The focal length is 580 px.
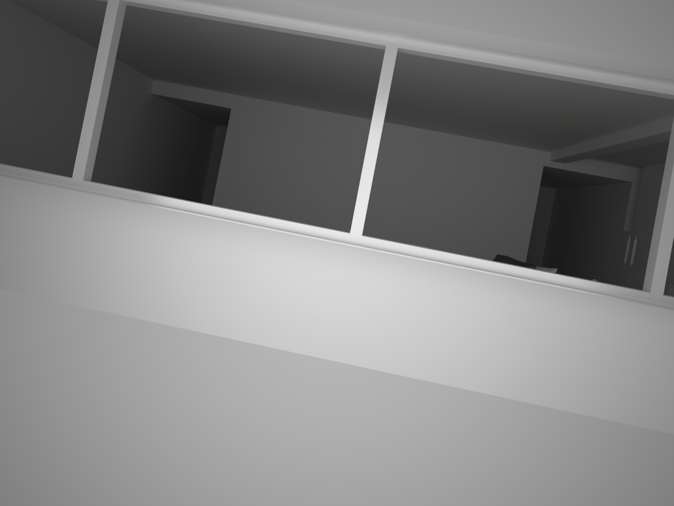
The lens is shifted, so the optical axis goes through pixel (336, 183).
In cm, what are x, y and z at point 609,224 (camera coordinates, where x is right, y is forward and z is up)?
(461, 978, -70)

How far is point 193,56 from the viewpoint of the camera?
7.13 m

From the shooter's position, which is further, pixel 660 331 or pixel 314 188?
pixel 314 188

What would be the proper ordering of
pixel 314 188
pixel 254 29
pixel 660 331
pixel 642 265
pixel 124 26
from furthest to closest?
pixel 314 188 > pixel 642 265 > pixel 124 26 > pixel 254 29 > pixel 660 331

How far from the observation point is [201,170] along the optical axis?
1328 centimetres

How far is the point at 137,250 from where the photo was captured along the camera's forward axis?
14.0 ft

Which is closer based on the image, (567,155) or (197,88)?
(567,155)

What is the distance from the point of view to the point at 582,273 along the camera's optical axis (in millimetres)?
10614

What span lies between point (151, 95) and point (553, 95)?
6.77 meters

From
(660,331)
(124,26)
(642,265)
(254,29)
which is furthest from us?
(642,265)

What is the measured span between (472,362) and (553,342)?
579 millimetres

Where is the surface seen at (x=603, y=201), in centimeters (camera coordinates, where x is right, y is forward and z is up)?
(471, 1026, -33)

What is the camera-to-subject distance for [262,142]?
380 inches

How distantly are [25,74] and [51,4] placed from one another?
3.47 ft

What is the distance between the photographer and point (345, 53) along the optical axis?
5492 millimetres

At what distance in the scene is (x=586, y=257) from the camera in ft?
34.6

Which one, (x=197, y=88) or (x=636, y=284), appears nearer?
(x=636, y=284)

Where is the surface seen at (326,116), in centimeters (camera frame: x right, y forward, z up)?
(-18, 961, 110)

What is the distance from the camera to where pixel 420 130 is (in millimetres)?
9489

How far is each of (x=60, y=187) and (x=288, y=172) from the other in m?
5.74

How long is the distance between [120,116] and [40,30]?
240 cm

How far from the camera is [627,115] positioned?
229 inches

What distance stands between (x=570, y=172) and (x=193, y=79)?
20.6 feet
